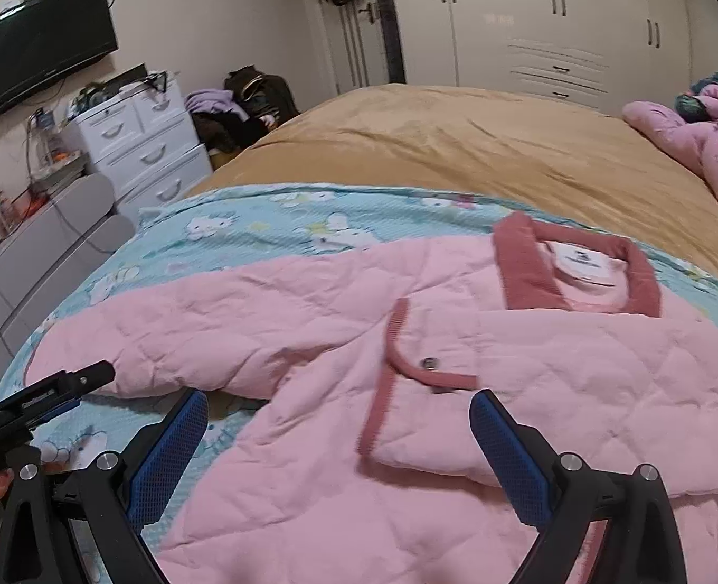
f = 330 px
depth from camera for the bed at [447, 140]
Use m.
0.690 m.
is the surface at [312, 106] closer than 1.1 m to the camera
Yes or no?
No.
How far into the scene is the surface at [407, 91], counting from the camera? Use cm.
121.9 cm.
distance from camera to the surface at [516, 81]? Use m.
1.792 m.
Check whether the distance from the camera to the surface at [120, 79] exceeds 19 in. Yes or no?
Yes.
